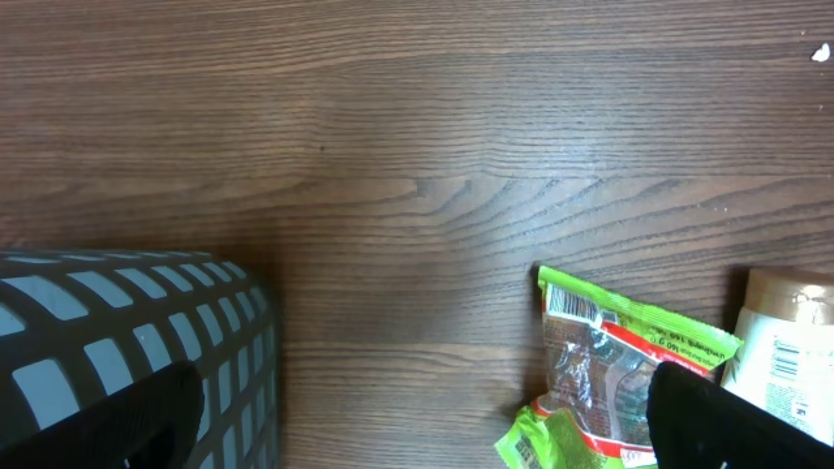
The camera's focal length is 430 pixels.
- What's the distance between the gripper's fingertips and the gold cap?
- 0.286 meters
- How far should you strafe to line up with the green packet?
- right by 0.126 meters
